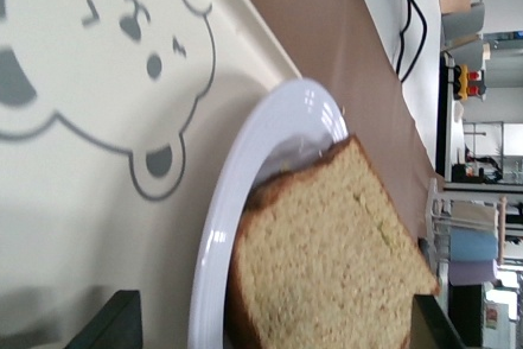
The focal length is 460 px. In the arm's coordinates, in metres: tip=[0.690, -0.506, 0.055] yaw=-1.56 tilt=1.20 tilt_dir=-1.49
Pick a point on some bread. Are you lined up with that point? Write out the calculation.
Bread: at (327, 296)
Where the gripper would land if lowered straight down: (218, 310)
Offset right in the picture ≈ 0.062 m
Offset up in the picture ≈ -0.013 m (measured parallel to the ground, though from here the point appears above the landing spot)
Picture right, in the arm's axes = (cos(yaw), sin(yaw)) = (cos(-1.56), sin(-1.56)) = (0.011, -1.000)
Picture up, in the arm's axes = (-sin(yaw), cos(yaw)) = (1.000, 0.011)
Move = offset right * picture right + offset up * picture up = 0.062 * (0.011, -1.000) + (-0.013) * (1.000, 0.011) = (-0.012, -0.062) m
Target = tip + move = (0.690, -0.506) + (-0.012, -0.062) = (0.678, -0.568) m
Length of the move = sqrt((-0.012)^2 + (-0.062)^2) = 0.063 m
Lined up (within 0.02 m)? 0.063 >= 0.02, so no
